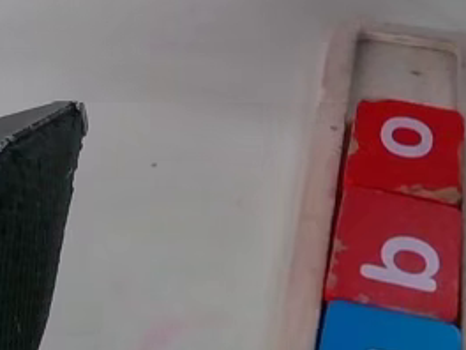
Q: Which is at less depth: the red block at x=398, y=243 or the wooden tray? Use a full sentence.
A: Comparing the red block at x=398, y=243 with the wooden tray, the nearer to the camera is the red block.
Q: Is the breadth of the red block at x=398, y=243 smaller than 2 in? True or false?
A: True.
